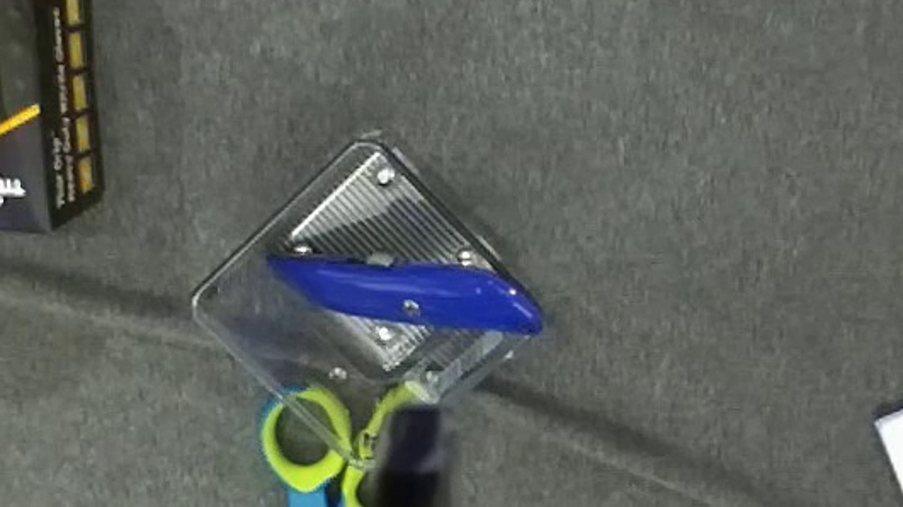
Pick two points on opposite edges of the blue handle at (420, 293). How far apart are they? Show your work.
Real size: about 11.2 cm
Endpoints: (279, 278), (538, 306)
Size in pixels = sqrt((538 - 279)^2 + (306 - 278)^2) = 261 px
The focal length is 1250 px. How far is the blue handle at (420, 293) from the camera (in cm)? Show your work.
Distance = focal length * real size / size in pixels = 1250 * 11.2 / 261 = 53.6 cm
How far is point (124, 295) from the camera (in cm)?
55.4
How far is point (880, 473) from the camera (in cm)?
58.4
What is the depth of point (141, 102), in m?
0.525
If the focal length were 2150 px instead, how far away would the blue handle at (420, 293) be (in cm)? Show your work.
Distance = focal length * real size / size in pixels = 2150 * 11.2 / 261 = 92.3 cm
